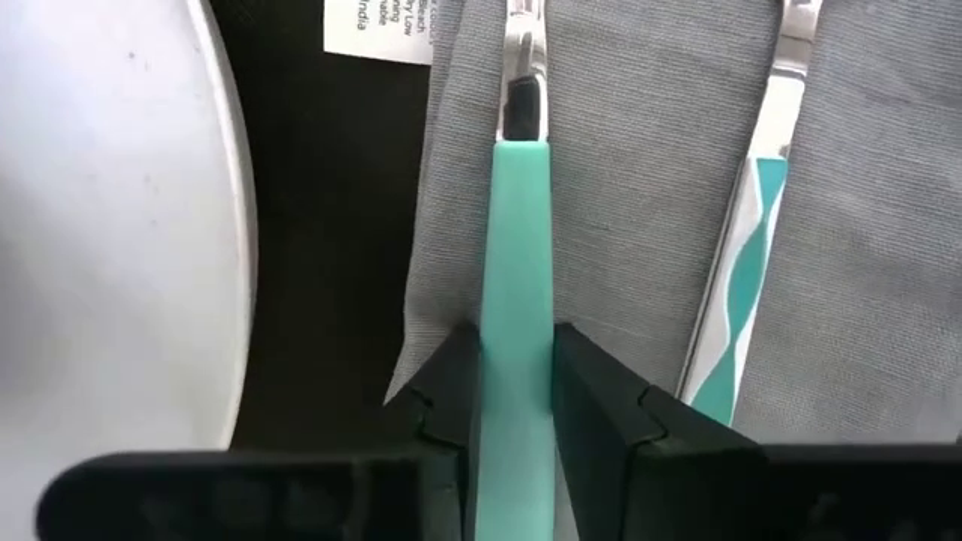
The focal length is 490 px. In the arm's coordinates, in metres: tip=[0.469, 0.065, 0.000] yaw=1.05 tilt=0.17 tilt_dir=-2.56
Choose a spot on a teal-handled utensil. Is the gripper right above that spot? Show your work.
Teal-handled utensil: pixel (514, 302)
Where the gripper would land: (525, 351)
Offset right in the image: about -0.002 m
Offset up in the image: about 0.016 m
Image right, in the arm's axes = (cos(yaw), sin(yaw)) = (cos(1.05), sin(1.05)) = (0.498, 0.867)
Image up, in the arm's axes = (-sin(yaw), cos(yaw)) = (-0.867, 0.498)
Move = offset right * image right + offset up * image up = -0.002 * (0.498, 0.867) + 0.016 * (-0.867, 0.498) = (-0.015, 0.006) m
Target = tip + move = (0.469, 0.065) + (-0.015, 0.006) = (0.454, 0.071) m
Length of the move = sqrt((-0.015)^2 + 0.006^2) = 0.016 m
Lined up (within 0.02 m)? 0.016 < 0.02, so yes
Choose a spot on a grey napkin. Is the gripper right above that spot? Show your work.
Grey napkin: pixel (872, 226)
Where the gripper would land: (525, 351)
Offset right in the image: about 0.068 m
Offset up in the image: about 0.030 m
Image right, in the arm's axes = (cos(yaw), sin(yaw)) = (cos(1.05), sin(1.05)) = (0.498, 0.867)
Image up, in the arm's axes = (-sin(yaw), cos(yaw)) = (-0.867, 0.498)
Move = offset right * image right + offset up * image up = 0.068 * (0.498, 0.867) + 0.030 * (-0.867, 0.498) = (0.008, 0.074) m
Target = tip + move = (0.469, 0.065) + (0.008, 0.074) = (0.477, 0.139) m
Length of the move = sqrt(0.008^2 + 0.074^2) = 0.074 m
Lined up (within 0.02 m)? 0.074 >= 0.02, so no
